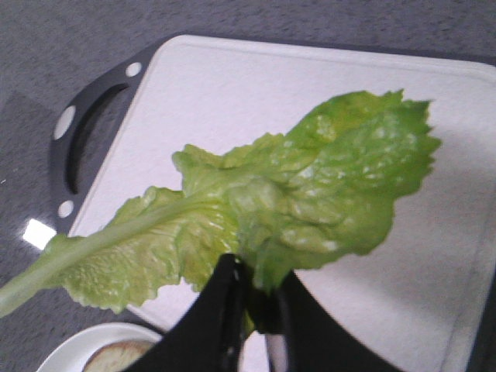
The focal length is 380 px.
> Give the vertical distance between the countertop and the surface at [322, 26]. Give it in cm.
Roughly 0.0 cm
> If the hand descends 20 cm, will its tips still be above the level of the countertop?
No
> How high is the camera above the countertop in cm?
Roughly 24.1 cm
